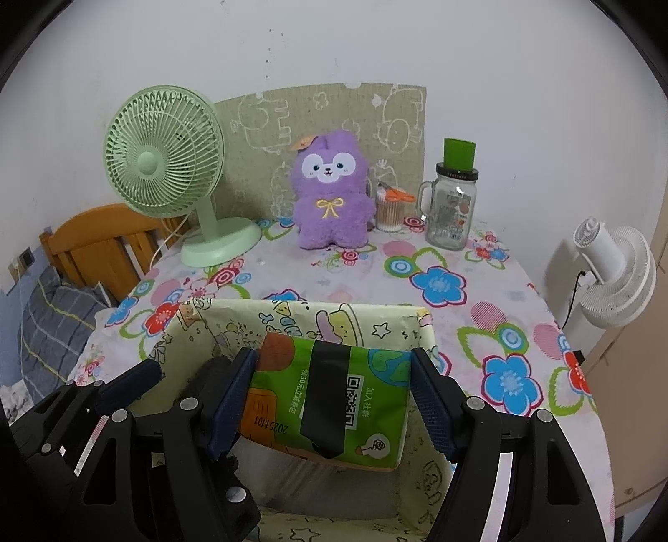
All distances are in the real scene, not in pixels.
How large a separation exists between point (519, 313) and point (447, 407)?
30.3cm

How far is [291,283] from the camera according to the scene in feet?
1.198

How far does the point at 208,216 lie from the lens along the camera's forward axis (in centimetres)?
43.0

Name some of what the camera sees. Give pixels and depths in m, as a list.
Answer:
- green tissue pack (330, 400): 0.098 m

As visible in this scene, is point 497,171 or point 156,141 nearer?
point 156,141

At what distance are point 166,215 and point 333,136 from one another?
32.4 centimetres

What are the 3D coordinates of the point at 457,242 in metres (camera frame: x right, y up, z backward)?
(0.210, 0.073, -0.390)

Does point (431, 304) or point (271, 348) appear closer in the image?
point (271, 348)

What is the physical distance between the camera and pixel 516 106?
33.2 cm

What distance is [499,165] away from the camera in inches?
16.76

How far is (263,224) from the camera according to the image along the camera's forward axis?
532 millimetres

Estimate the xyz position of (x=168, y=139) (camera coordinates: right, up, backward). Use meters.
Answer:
(-0.218, 0.196, -0.249)

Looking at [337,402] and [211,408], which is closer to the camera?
[211,408]

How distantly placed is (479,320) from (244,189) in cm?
51.3

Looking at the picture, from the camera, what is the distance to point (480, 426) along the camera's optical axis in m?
0.059

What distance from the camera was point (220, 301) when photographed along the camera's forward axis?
189mm

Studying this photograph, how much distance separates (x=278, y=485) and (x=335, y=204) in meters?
0.377

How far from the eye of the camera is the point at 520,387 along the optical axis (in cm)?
20.2
